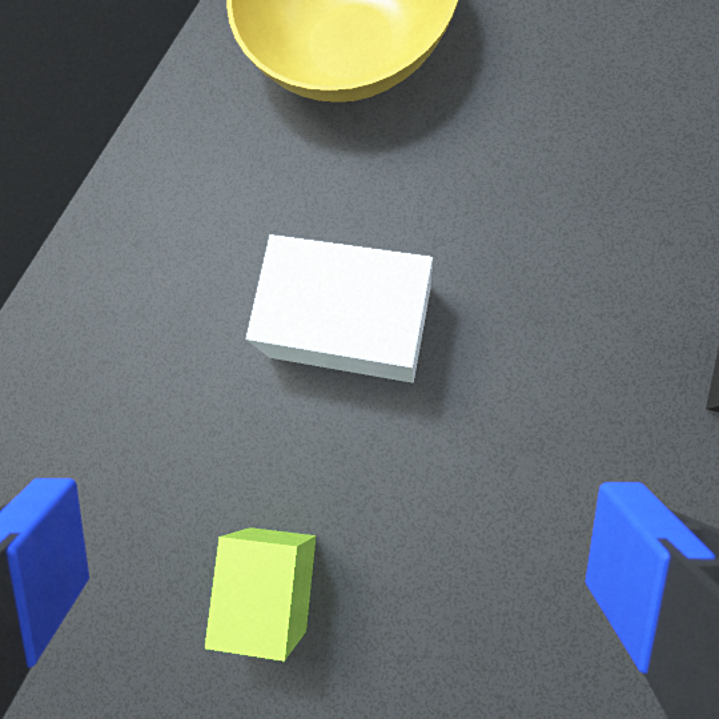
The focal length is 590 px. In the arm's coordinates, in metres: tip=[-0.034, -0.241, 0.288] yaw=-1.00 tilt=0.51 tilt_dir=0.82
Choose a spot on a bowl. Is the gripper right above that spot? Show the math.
Bowl: pixel (338, 41)
Where the gripper would land: (396, 492)
Offset right in the image: about -0.035 m
Offset up in the image: about 0.311 m
Image right, in the arm's axes = (cos(yaw), sin(yaw)) = (cos(-1.00), sin(-1.00)) = (0.540, -0.841)
Image up, in the arm's axes = (-sin(yaw), cos(yaw)) = (0.841, 0.540)
Move = offset right * image right + offset up * image up = -0.035 * (0.540, -0.841) + 0.311 * (0.841, 0.540) = (0.243, 0.197) m
Goal = tip + move = (-0.034, -0.241) + (0.243, 0.197) = (0.209, -0.044) m
Length of the move = sqrt(0.243^2 + 0.197^2) = 0.313 m
Lined up (within 0.02 m)? 0.313 >= 0.02, so no
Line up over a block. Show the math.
Block: pixel (260, 593)
Where the gripper would land: (396, 492)
Offset right in the image: about -0.067 m
Offset up in the image: about -0.049 m
Image right, in the arm's axes = (cos(yaw), sin(yaw)) = (cos(-1.00), sin(-1.00)) = (0.540, -0.841)
Image up, in the arm's axes = (-sin(yaw), cos(yaw)) = (0.841, 0.540)
Move = offset right * image right + offset up * image up = -0.067 * (0.540, -0.841) + (-0.049) * (0.841, 0.540) = (-0.077, 0.030) m
Goal = tip + move = (-0.034, -0.241) + (-0.077, 0.030) = (-0.111, -0.211) m
Length of the move = sqrt((-0.077)^2 + 0.030^2) = 0.083 m
Lined up to begin with (within 0.02 m)? 0.083 >= 0.02, so no
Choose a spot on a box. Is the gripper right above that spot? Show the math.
Box: pixel (341, 306)
Where the gripper would land: (396, 492)
Offset right in the image: about -0.026 m
Offset up in the image: about 0.101 m
Image right, in the arm's axes = (cos(yaw), sin(yaw)) = (cos(-1.00), sin(-1.00)) = (0.540, -0.841)
Image up, in the arm's axes = (-sin(yaw), cos(yaw)) = (0.841, 0.540)
Move = offset right * image right + offset up * image up = -0.026 * (0.540, -0.841) + 0.101 * (0.841, 0.540) = (0.071, 0.076) m
Goal = tip + move = (-0.034, -0.241) + (0.071, 0.076) = (0.037, -0.165) m
Length of the move = sqrt(0.071^2 + 0.076^2) = 0.104 m
Lined up (within 0.02 m)? 0.104 >= 0.02, so no
